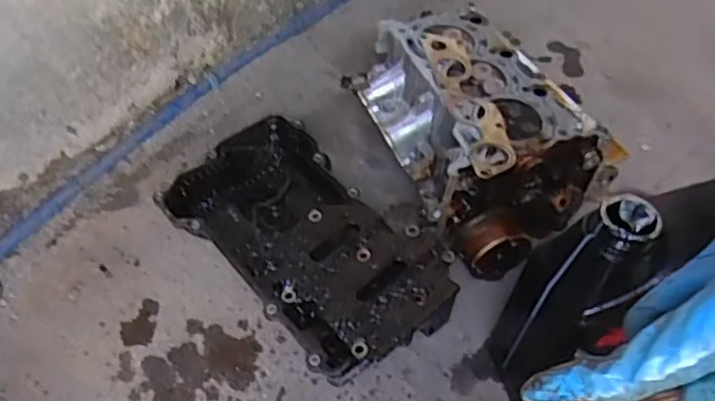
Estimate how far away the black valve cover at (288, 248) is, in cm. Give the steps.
Opposite edges: (219, 142), (411, 342)
Physical span ≈ 34.0 cm
Span in pixels = sqrt((411 - 219)^2 + (342 - 142)^2) = 277 px
Focal length ≈ 630 px
Depth = focal length * physical span / span in pixels = 630 * 34.0 / 277 = 77.3 cm
